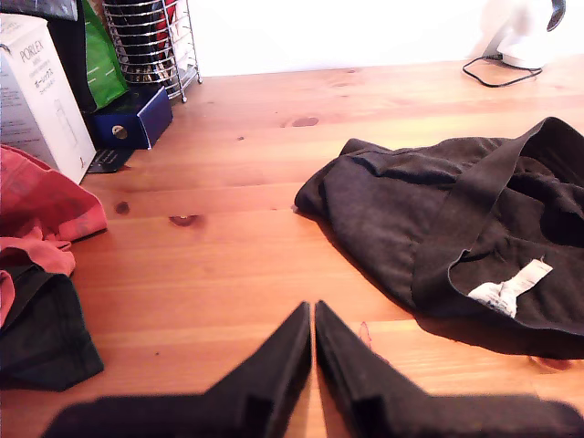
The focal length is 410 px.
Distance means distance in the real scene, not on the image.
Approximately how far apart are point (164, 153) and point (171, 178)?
65 mm

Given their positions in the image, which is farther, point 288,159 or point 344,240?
point 288,159

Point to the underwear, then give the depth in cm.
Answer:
(465, 233), 33.6 cm

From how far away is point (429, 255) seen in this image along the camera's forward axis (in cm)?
31.0

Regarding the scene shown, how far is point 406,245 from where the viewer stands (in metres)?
0.327

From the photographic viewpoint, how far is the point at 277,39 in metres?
0.698

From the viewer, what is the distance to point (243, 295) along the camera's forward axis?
1.020ft

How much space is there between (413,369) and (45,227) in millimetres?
306

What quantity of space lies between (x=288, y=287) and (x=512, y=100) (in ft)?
1.508

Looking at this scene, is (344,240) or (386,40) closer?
(344,240)

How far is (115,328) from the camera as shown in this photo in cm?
29.2

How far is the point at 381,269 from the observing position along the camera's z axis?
0.310 meters

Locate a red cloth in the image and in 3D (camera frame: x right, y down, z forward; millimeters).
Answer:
[41, 214], at (-206, -10, 329)

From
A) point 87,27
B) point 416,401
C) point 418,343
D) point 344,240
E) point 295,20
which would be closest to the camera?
point 416,401

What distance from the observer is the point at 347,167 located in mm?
373

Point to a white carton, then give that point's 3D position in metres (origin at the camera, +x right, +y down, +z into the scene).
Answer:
(36, 91), at (-0.247, -0.127, 0.386)

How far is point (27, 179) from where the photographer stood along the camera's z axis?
0.972ft

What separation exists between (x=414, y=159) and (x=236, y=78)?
451 millimetres

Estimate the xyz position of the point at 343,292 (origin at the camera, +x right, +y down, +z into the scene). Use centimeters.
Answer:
(3.1, 4.9, 30.8)

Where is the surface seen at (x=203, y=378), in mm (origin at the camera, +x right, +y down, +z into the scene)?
(-61, 94, 257)
